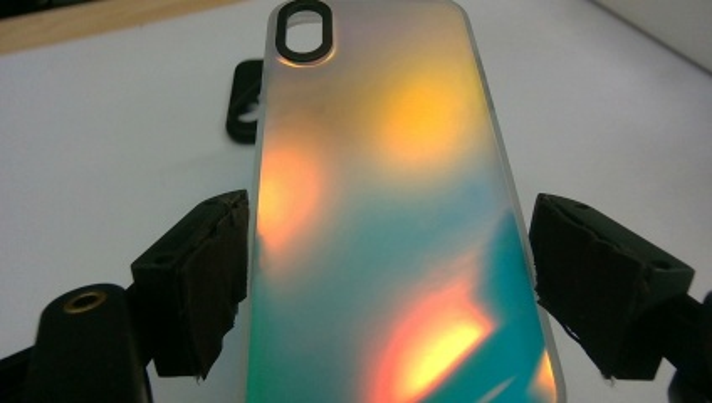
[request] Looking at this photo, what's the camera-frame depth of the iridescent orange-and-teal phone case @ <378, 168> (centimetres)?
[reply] 9.3
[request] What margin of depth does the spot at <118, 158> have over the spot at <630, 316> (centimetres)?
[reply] 16.2
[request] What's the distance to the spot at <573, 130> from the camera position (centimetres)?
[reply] 24.9
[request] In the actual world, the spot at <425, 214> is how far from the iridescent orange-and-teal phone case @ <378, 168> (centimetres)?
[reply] 1.6
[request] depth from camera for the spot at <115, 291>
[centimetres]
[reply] 6.3
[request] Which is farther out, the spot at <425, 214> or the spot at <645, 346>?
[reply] spot at <425, 214>
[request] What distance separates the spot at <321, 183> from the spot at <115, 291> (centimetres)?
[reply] 4.7
